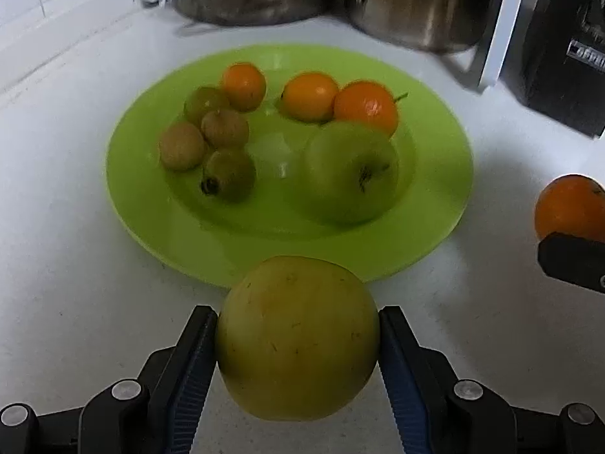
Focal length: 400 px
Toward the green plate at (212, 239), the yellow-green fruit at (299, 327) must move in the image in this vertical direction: up.
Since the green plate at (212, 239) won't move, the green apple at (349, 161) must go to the left in the image to meet it.
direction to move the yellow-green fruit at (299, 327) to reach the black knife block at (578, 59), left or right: right
